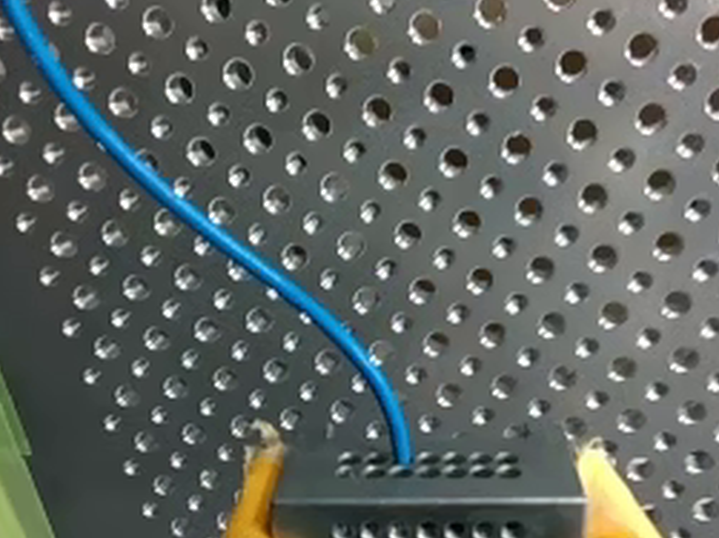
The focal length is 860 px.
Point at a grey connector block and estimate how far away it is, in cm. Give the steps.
Pixel: (428, 510)
Edge pixels: (273, 519), (581, 491)
Size in the image = √((581 − 273)² + (519 − 491)²) = 309 px
Actual size ≈ 4.0 cm
Distance from the camera = focal length × actual size ÷ size in the image = 860 × 4.0 ÷ 309 = 11.1 cm
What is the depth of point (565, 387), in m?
0.299
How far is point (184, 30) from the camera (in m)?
0.265
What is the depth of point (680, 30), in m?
0.246
